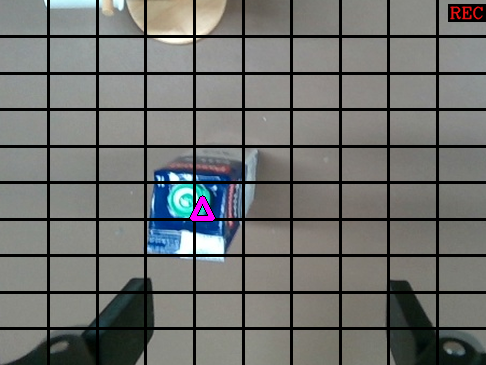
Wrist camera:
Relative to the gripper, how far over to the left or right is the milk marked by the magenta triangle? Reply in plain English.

Measured sideways from the fingers, the position of the milk marked by the magenta triangle is 2.8in left.

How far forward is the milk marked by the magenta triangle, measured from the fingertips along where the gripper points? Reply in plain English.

Along where the gripper points, the separation between its tips and the milk marked by the magenta triangle is 7.7in.

